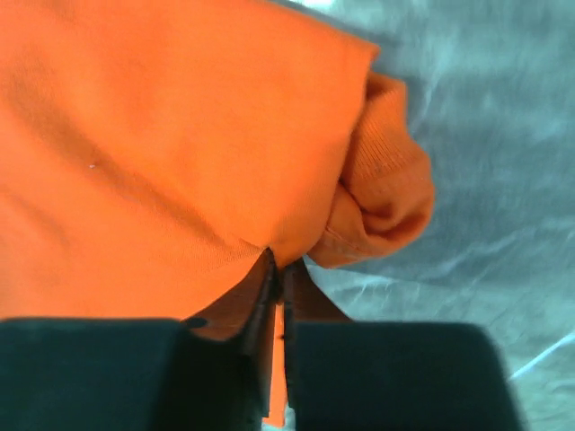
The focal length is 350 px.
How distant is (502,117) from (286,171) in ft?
0.228

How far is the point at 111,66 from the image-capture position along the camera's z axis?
0.407ft

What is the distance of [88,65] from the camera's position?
0.413ft

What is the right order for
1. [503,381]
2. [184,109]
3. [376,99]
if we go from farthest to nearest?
[184,109], [376,99], [503,381]

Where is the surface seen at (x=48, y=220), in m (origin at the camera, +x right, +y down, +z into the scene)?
(-0.118, 0.003, 0.167)

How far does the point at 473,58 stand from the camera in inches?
3.99

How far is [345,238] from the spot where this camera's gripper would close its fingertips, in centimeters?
3.6

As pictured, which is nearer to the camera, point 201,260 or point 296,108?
point 296,108

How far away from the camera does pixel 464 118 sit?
0.360 feet

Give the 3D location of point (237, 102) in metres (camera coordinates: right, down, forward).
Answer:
(-0.019, -0.037, 0.119)

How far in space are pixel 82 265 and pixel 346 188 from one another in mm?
142

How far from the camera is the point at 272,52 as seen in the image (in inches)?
4.23

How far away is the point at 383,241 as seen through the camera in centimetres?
12.0

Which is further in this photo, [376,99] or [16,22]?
[16,22]

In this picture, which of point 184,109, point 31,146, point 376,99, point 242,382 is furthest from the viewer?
point 31,146

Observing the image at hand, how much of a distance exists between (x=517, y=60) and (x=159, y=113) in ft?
0.381

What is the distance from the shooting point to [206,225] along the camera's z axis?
0.146m

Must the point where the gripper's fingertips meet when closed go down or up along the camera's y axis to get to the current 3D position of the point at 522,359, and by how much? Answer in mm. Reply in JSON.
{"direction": "down", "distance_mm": 45}

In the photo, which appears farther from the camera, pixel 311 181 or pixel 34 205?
pixel 34 205

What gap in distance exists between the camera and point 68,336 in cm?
3.3

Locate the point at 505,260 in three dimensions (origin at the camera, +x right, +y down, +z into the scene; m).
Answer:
(0.079, 0.018, 0.131)

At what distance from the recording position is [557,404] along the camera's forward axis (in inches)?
6.29

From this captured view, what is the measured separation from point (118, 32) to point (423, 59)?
0.100 m

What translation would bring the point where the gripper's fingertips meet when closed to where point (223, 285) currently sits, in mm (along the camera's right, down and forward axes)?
(-27, 14, 10)

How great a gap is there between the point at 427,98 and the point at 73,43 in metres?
0.123

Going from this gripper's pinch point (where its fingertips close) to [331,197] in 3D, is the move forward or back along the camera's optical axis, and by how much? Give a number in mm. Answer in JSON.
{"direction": "back", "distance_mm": 32}
